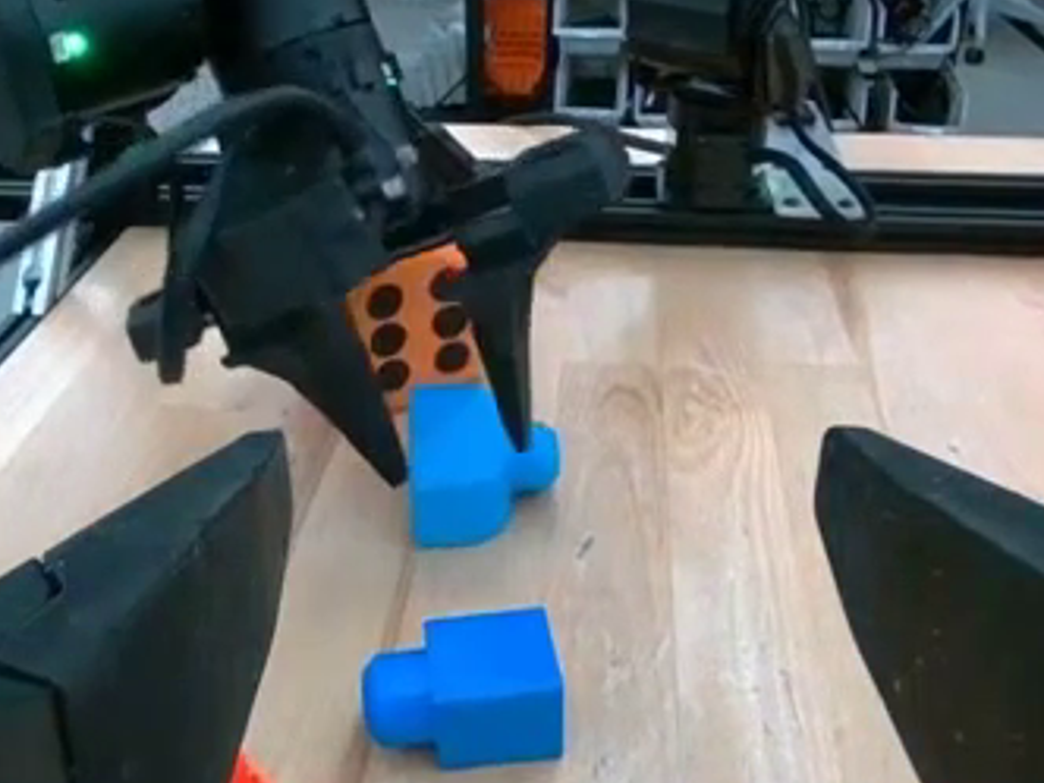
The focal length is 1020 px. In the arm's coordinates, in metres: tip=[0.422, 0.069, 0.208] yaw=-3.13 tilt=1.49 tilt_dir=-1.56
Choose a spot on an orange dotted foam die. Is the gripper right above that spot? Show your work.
Orange dotted foam die: at (397, 322)
Where the gripper would land: below the picture
Gap right in the picture ≈ -0.033 m
Gap up in the picture ≈ 0.243 m
Picture right, in the arm's axes = (cos(yaw), sin(yaw)) = (cos(-3.13), sin(-3.13)) = (-1.000, -0.012)
Picture up, in the arm's axes = (-sin(yaw), cos(yaw)) = (0.012, -1.000)
Move = gap right · picture right + gap up · picture up = -0.033 · (-1.000, -0.012) + 0.243 · (0.012, -1.000) = (0.036, -0.243) m
Target = tip + move = (0.422, 0.069) + (0.036, -0.243) = (0.458, -0.174) m
Length of the move = √(0.036² + (-0.243)²) = 0.246 m
Lined up (within 0.02 m)? 0.246 ≥ 0.02, so no
